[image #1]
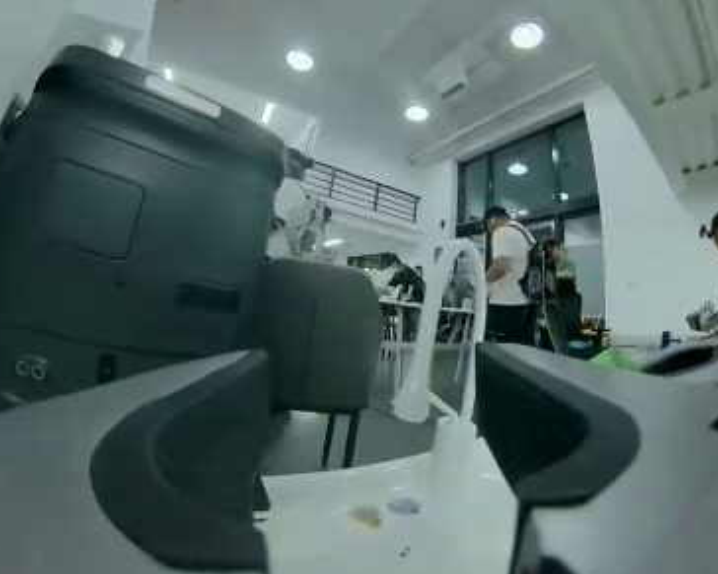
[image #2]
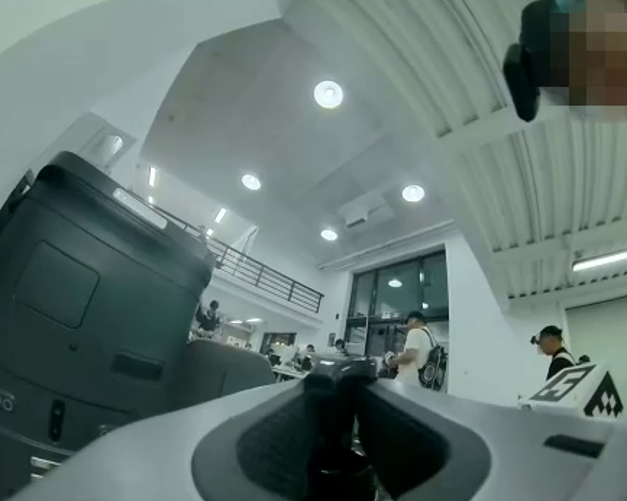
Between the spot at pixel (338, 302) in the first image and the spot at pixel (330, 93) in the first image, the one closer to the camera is the spot at pixel (338, 302) in the first image.
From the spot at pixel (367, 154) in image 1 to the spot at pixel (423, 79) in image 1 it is 2.4m.
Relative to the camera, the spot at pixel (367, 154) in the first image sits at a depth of 6.7m.
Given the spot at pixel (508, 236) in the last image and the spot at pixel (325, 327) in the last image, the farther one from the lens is the spot at pixel (325, 327) in the last image.
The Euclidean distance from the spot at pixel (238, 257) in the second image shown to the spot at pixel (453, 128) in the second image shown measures 6.1m.
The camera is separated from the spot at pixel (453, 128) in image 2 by 1.4m.
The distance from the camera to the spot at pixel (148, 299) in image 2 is 0.4m.
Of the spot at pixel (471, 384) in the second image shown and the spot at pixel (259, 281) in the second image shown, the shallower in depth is the spot at pixel (471, 384) in the second image shown.
